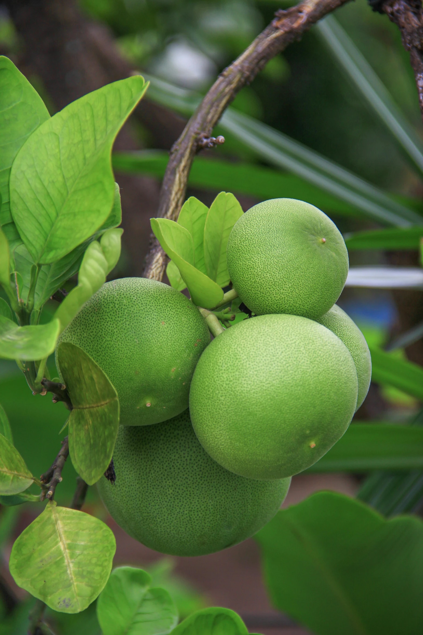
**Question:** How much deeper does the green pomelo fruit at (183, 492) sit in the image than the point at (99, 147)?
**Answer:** 0.088 m

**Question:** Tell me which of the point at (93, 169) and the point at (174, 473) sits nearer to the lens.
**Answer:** the point at (93, 169)

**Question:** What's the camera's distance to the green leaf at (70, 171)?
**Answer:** 0.518 m

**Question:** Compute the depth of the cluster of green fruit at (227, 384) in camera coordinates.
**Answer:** 0.519 m

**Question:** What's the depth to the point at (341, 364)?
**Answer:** 0.526 m

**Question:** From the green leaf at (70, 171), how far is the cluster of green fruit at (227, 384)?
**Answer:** 0.166 m

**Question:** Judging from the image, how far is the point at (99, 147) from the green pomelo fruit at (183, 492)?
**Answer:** 0.246 m

